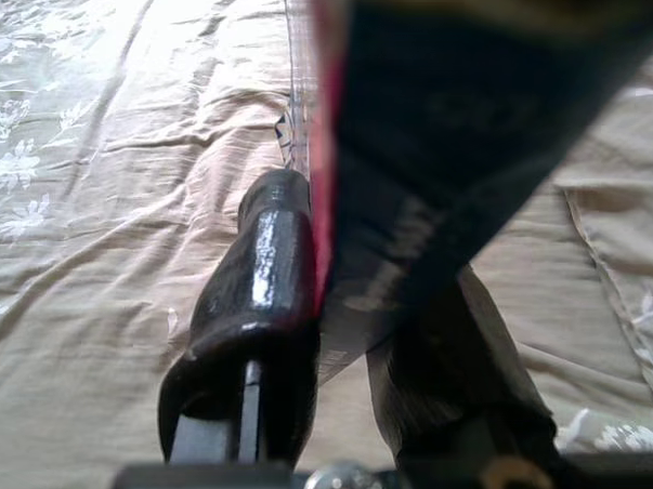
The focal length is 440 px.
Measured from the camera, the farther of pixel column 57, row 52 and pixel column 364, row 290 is pixel column 57, row 52.
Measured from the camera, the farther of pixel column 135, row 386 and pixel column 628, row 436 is pixel column 135, row 386.
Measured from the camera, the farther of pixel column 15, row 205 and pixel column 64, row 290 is pixel column 15, row 205.
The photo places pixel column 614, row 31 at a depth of 4.0 cm.
